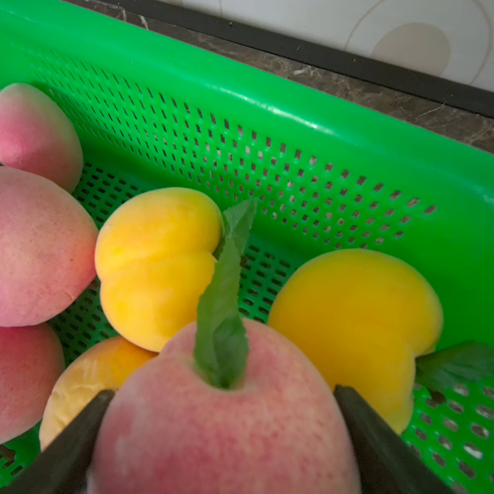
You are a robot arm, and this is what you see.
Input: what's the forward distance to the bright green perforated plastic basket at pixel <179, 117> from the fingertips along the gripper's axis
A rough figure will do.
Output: 4 inches
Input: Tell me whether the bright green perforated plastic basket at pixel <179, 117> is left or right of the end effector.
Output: left
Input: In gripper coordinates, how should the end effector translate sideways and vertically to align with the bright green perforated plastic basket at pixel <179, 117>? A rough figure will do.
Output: left 1 inch and up 3 inches
